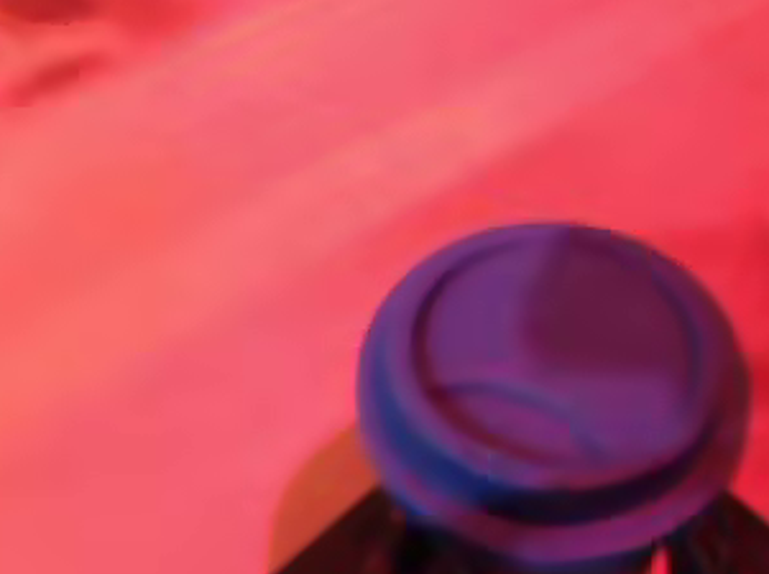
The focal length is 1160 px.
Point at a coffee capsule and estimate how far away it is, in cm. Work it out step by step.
Location: (550, 386)
Endpoints: (409, 277), (667, 535)
Apparent size = √((667 - 409)² + (535 - 277)²) = 365 px
Real size ≈ 3.2 cm
Depth = focal length · real size / apparent size = 1160 · 3.2 / 365 = 10.2 cm
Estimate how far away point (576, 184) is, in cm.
17.1
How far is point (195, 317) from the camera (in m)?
0.154
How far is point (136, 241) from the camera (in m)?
0.160
